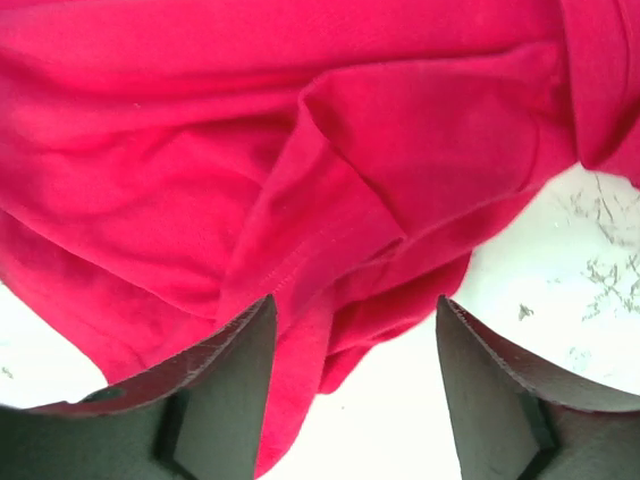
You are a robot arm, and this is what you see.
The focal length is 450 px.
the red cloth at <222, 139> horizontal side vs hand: left
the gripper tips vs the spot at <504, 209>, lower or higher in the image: lower
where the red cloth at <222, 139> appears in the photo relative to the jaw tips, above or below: above
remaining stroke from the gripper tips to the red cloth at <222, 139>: 9.8 cm
